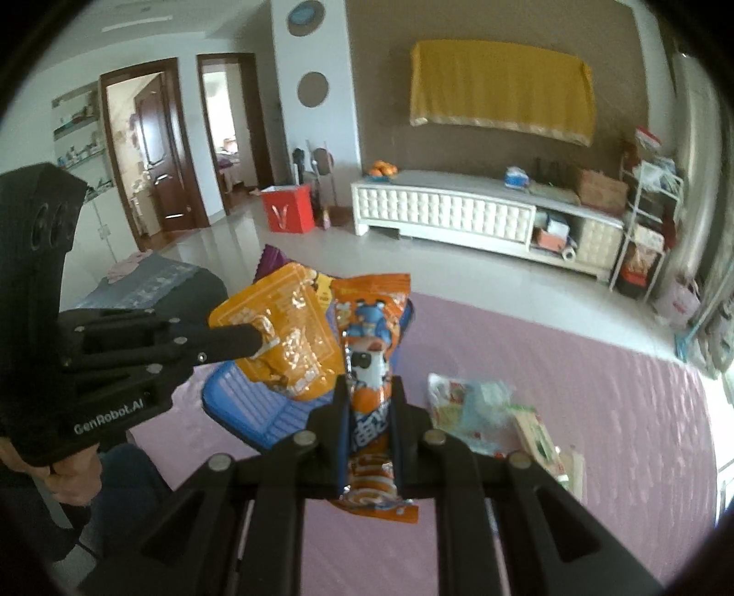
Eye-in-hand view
depth offset the spot at x=236, y=177 relative to the spot at x=168, y=402: 12 ft.
depth offset the spot at x=249, y=180 relative to the spot at x=521, y=185: 7 ft.
depth offset the spot at x=307, y=194 relative to the spot at x=586, y=330: 3 ft.
real distance the spot at x=521, y=185 to the spot at x=586, y=330: 3 ft.
distance camera to the spot at x=569, y=165: 4 ft.
the spot at x=307, y=194 ↔ the spot at x=569, y=165 distance: 6 ft.
